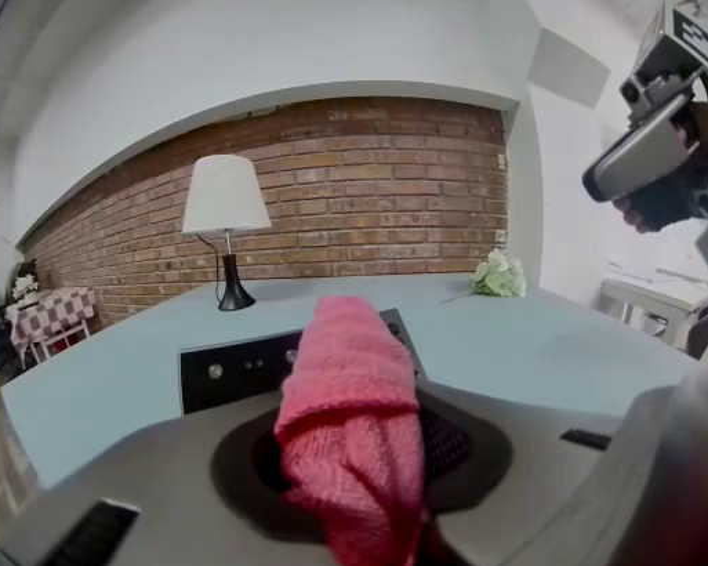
### Can you tell if the surface at <396, 315> is closer to the camera than the surface at <329, 221>?
(A) No
(B) Yes
B

### Camera distance of the surface at <359, 269>?
(A) 78.5 cm
(B) 38.1 cm
A

### Along the viewing direction, how far away is the surface at <204, 276>?
(A) 79.8 cm
(B) 146.0 cm
A

